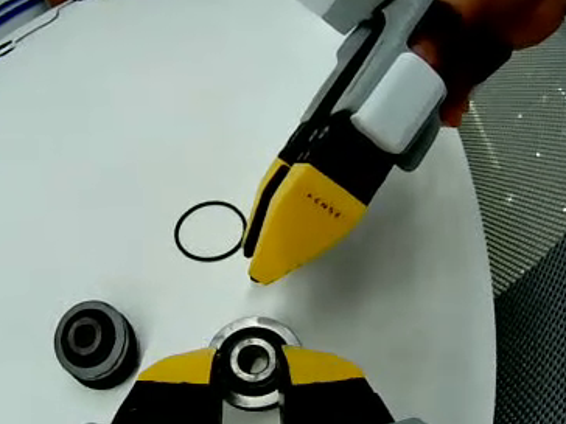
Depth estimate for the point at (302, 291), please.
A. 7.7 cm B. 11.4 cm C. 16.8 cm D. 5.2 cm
C. 16.8 cm
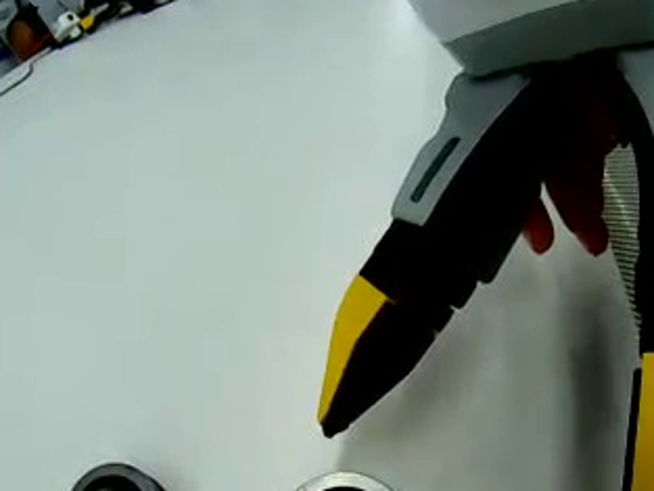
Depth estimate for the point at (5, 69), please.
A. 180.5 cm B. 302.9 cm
A. 180.5 cm
